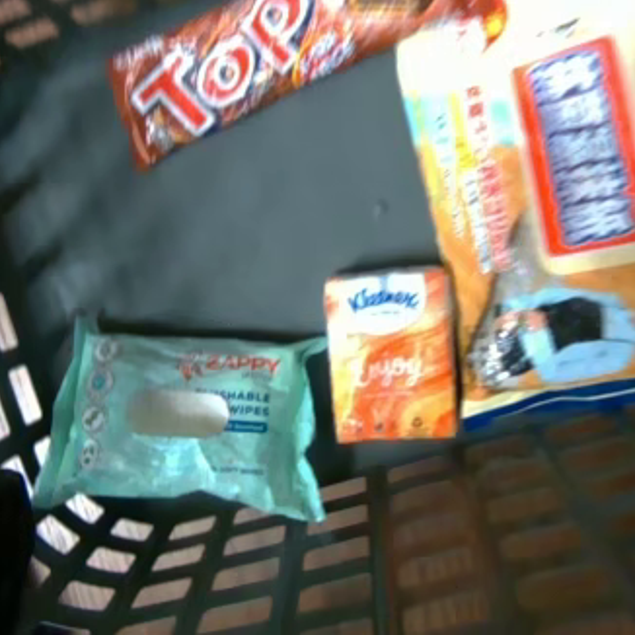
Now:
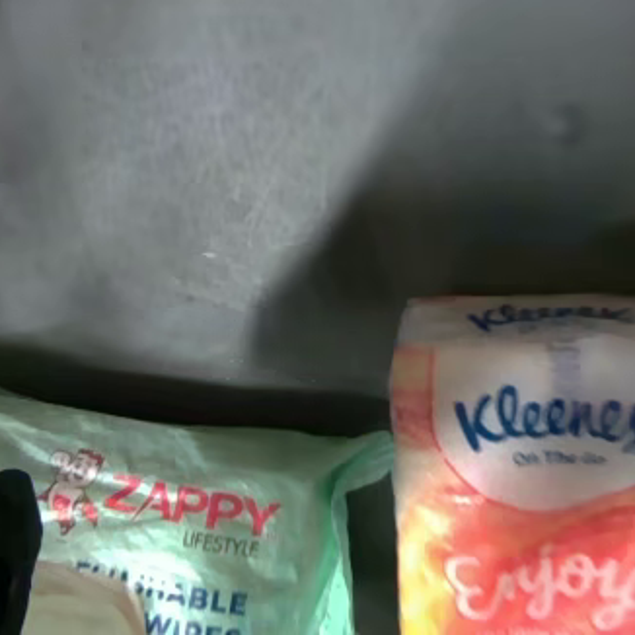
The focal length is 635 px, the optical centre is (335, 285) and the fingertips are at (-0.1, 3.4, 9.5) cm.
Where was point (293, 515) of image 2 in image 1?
[286, 364]
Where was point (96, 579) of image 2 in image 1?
[205, 394]
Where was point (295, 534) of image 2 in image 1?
[287, 372]
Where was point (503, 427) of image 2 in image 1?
[364, 303]
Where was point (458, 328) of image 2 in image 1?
[346, 276]
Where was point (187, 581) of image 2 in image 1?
[245, 390]
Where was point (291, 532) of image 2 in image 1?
[286, 371]
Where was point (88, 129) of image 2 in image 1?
[190, 222]
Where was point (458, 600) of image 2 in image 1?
[355, 379]
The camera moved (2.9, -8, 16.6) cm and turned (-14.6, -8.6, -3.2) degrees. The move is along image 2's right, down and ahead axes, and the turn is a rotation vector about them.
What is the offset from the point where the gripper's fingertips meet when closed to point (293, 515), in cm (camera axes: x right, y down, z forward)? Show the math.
In image 1: (286, 364)
Lens distortion: small
Without the rotation = (286, 364) rotated by (14.6, 8.6, 3.2) degrees = (382, 201)
Parallax in y = 201 - 515 = -314 px
Pixels from centre = 201 - 285 = -84 px
Depth = (focal length × move down - pixels from centre × move ahead) / parallax = (635 × (-8) - (-84) × 16.6) / (-314) = (-5080 - (-1394.4)) / (-314) = -3685.6 / (-314) = 11.7 cm
Right of the camera = (x - centre x) × depth / focal length = (293 - 335) × 11.7 / 635 = -0.8 cm
Down from the camera = (y - centre y) × depth / focal length = (515 - 285) × 11.7 / 635 = 4.2 cm
Offset = (right, down, depth) - fingertips = (-0.8, 4.2, 11.7) - (-0.1, 3.4, 9.5) = (-0.7, 0.8, 2.2) cm
Would closing now pinch that exact spot? no
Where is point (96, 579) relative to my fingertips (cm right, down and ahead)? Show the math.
In image 1: (205, 394)
Lens distortion: small
Without the rotation = (205, 394) rotated by (14.6, 8.6, 3.2) degrees = (302, 226)
Parallax in y = 226 - 579 = -353 px
Pixels from centre = 226 - 285 = -59 px
Depth = (focal length × move down - pixels from centre × move ahead) / parallax = (635 × (-8) - (-59) × 16.6) / (-353) = (-5080 - (-979.4)) / (-353) = -4100.6 / (-353) = 11.6 cm
Right of the camera = (x - centre x) × depth / focal length = (96 - 335) × 11.6 / 635 = -4.4 cm
Down from the camera = (y - centre y) × depth / focal length = (579 - 285) × 11.6 / 635 = 5.4 cm
Offset = (right, down, depth) - fingertips = (-4.4, 5.4, 11.6) - (-0.1, 3.4, 9.5) = (-4.3, 2.0, 2.1) cm
Would closing now pinch that exact spot? no
